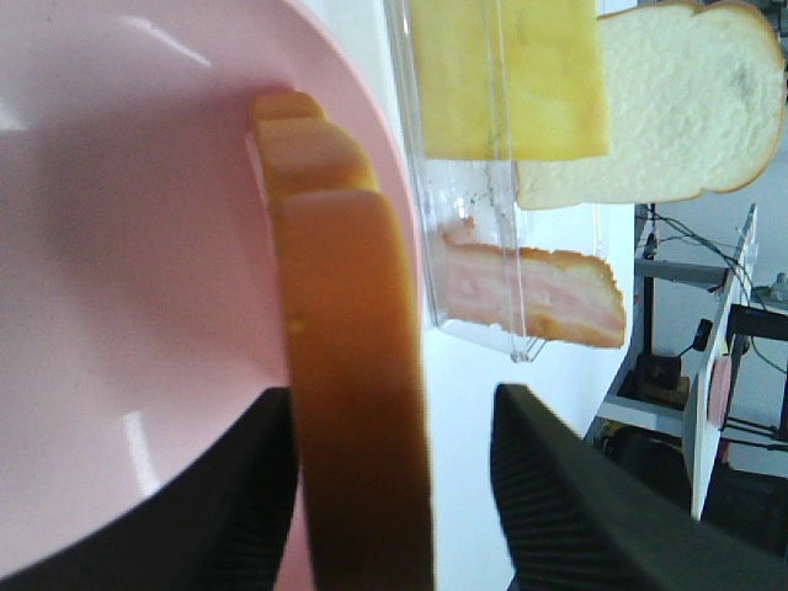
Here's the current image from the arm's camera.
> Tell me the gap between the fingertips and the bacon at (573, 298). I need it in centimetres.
15.4 centimetres
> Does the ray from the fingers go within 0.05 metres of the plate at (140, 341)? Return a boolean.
false
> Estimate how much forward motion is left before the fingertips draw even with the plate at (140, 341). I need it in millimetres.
51 millimetres
